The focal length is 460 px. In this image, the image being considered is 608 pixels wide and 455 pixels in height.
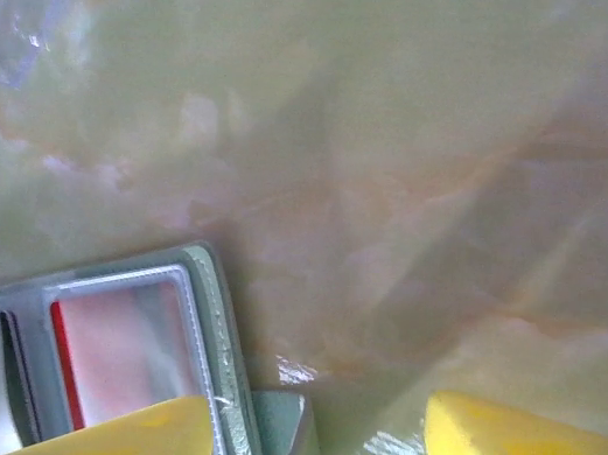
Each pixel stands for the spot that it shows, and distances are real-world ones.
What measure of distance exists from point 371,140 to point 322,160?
0.013 meters

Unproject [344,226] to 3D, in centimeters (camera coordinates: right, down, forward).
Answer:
(1.0, 0.0, 10.7)

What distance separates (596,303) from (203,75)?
0.106m

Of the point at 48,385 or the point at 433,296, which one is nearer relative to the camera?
the point at 433,296

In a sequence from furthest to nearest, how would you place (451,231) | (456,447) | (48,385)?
(48,385) → (451,231) → (456,447)

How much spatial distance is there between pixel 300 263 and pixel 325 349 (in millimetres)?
22

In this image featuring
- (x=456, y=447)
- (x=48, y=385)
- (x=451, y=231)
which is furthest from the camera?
(x=48, y=385)

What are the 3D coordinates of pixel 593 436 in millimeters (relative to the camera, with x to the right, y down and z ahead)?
(45, 32, 68)

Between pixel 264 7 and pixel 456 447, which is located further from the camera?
pixel 264 7

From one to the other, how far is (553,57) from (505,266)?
41mm

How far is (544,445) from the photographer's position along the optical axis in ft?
0.226

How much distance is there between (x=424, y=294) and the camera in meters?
0.099

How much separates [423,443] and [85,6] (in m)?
0.154

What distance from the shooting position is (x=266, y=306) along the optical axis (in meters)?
0.117

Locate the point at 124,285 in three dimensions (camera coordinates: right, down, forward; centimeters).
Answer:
(-5.1, 1.6, 12.8)

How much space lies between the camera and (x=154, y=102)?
0.425ft

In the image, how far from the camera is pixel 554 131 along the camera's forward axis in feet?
0.284

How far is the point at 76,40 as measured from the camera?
0.142 metres

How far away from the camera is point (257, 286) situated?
0.118 meters

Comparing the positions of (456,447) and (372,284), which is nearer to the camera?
(456,447)

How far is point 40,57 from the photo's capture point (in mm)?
150

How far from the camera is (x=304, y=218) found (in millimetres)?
111

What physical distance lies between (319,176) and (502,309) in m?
0.050
